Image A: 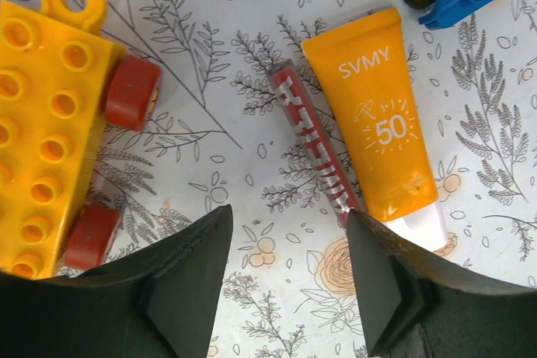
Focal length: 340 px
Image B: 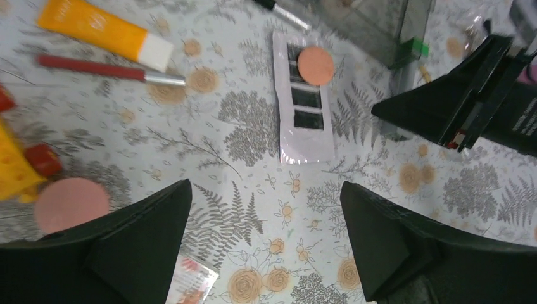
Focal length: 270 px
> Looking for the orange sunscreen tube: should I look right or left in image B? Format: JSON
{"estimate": "left"}
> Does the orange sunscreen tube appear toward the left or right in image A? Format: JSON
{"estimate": "right"}
